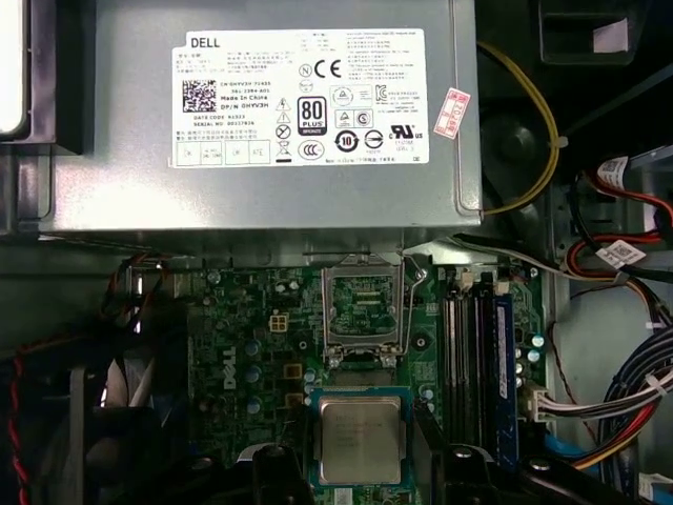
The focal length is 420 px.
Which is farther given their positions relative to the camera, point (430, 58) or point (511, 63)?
point (511, 63)

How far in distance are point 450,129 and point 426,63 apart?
22 mm

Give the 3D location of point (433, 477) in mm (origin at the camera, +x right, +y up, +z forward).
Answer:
(26, -58, 109)

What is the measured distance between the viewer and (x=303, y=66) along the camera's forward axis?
0.127 meters

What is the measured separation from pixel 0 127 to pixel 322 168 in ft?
0.290

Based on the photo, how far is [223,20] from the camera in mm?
126

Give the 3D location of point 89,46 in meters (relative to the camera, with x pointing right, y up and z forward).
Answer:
(-0.075, 0.064, 0.125)

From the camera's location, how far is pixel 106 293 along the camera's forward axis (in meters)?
0.182

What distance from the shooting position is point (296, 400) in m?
0.255

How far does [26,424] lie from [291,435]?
3.00 inches

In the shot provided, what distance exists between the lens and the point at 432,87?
12.8 cm

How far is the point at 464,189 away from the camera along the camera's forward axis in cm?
12.7

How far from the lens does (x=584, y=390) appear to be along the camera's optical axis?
28.0 cm

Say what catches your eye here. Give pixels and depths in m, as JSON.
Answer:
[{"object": "circuit board", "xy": [253, 347], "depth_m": 0.256}, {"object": "chip", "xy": [360, 440], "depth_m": 0.150}, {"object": "power box", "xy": [127, 158], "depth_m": 0.124}, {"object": "white label", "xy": [299, 97], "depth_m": 0.126}]

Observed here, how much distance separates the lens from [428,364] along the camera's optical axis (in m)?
0.266

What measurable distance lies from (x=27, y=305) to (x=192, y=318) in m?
0.134

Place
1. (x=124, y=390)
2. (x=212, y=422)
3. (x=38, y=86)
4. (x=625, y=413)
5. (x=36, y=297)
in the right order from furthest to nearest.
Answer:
(x=212, y=422), (x=625, y=413), (x=124, y=390), (x=36, y=297), (x=38, y=86)

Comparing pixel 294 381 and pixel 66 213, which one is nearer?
pixel 66 213
